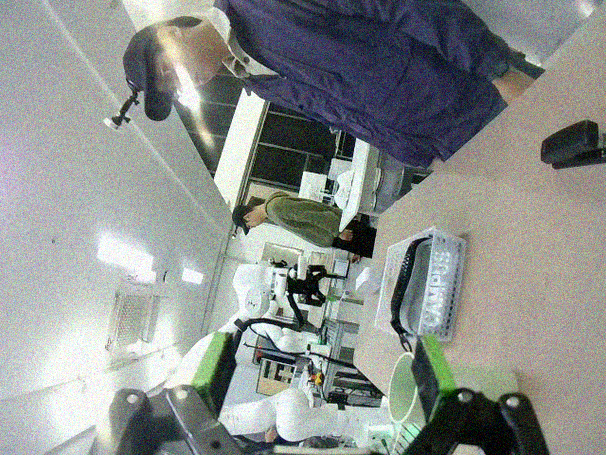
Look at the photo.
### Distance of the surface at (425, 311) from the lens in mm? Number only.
578

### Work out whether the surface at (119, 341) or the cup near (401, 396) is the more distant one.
surface at (119, 341)

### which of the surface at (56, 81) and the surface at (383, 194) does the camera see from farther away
surface at (383, 194)

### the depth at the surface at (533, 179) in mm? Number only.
413

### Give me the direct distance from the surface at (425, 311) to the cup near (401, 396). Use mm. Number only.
229

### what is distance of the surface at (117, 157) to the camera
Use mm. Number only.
2323

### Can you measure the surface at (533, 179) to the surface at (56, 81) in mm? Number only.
2155

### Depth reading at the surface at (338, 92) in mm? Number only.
672

